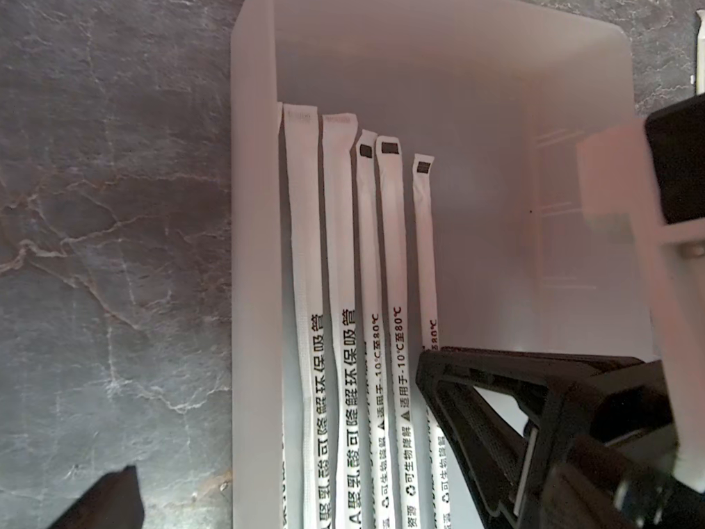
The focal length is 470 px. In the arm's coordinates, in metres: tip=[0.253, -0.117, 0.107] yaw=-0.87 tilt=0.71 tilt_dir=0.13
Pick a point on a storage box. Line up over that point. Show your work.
Storage box: pixel (484, 77)
Going straight down, the gripper lands at: (235, 394)
Offset right in the image ≈ 0.131 m
Offset up in the image ≈ 0.142 m
Image right, in the arm's axes = (cos(yaw), sin(yaw)) = (cos(-0.87), sin(-0.87)) = (0.645, -0.764)
Image up, in the arm's axes = (-sin(yaw), cos(yaw)) = (0.764, 0.645)
Move = offset right * image right + offset up * image up = 0.131 * (0.645, -0.764) + 0.142 * (0.764, 0.645) = (0.193, -0.008) m
New position = tip + move = (0.253, -0.117) + (0.193, -0.008) = (0.446, -0.125) m
Length of the move = sqrt(0.193^2 + (-0.008)^2) = 0.193 m
Lined up before the move (within 0.02 m)? 0.193 >= 0.02, so no
